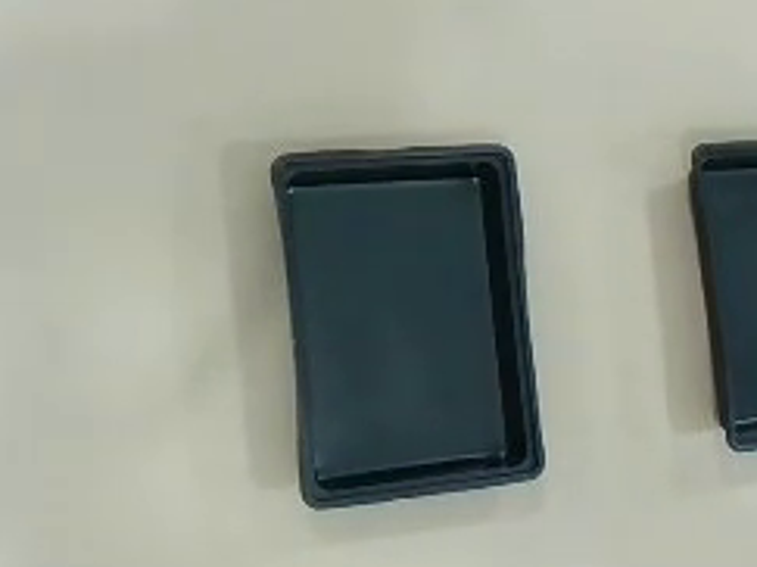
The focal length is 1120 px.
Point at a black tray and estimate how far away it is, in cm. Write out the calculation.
Position in the image: (403, 257)
Opposite edges: (390, 155), (423, 493)
Size in the image = √((423 − 390)² + (493 − 155)²) = 340 px
Real size ≈ 18.7 cm
Depth = focal length × real size ÷ size in the image = 1120 × 18.7 ÷ 340 = 61.6 cm
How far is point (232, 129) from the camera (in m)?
0.60
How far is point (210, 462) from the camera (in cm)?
60.6
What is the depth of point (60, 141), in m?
0.57
